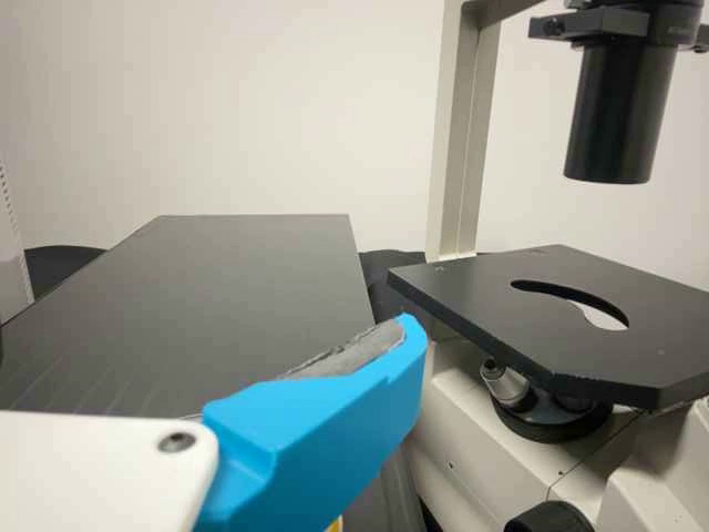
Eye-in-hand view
* **the spot at column 433, row 64 vs the spot at column 640, row 343 farther:** spot at column 433, row 64
* **the spot at column 607, row 343 to the spot at column 493, row 160 straight line (meters):** 0.82
* **depth of the spot at column 607, row 343 (meters):** 0.26
* **depth of the spot at column 432, row 396 (meters):** 0.38
* **the spot at column 463, row 493 distance from viewpoint (meters):** 0.36
* **the spot at column 301, row 174 depth from viewpoint (meters):** 1.01
